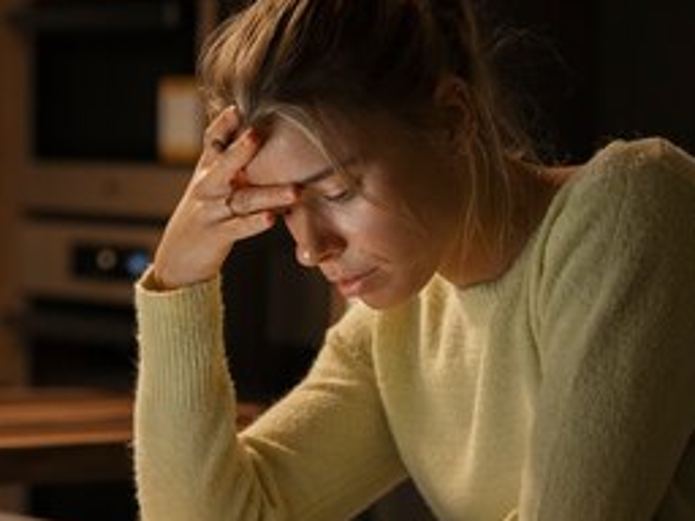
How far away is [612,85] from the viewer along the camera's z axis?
4.97 meters

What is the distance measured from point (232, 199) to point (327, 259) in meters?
0.09

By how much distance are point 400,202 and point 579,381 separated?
0.79 feet

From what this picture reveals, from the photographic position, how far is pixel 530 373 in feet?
7.58

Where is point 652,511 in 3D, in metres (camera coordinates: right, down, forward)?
(0.22, 0.18, 2.13)

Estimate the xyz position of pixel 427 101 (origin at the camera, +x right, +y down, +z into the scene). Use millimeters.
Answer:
(63, -125, 2316)

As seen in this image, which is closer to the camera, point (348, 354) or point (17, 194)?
point (348, 354)

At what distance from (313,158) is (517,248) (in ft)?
0.61

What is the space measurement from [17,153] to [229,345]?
80cm

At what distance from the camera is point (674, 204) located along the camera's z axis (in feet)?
7.18

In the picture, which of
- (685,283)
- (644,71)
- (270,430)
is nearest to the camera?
(685,283)

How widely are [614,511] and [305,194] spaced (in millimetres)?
377

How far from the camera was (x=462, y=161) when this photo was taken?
91.2 inches

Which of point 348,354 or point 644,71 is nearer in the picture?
point 348,354

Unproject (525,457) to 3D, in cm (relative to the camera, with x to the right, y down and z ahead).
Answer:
(14, 15, 229)

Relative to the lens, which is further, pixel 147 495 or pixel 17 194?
pixel 17 194

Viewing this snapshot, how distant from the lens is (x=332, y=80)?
7.45 ft

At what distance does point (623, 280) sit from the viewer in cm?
216

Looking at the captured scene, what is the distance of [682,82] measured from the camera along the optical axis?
4.75m

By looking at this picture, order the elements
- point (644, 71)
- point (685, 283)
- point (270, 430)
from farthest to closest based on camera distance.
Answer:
point (644, 71)
point (270, 430)
point (685, 283)

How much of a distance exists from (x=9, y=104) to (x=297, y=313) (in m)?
0.99

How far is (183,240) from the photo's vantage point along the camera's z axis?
2414 mm

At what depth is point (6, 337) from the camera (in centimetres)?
546
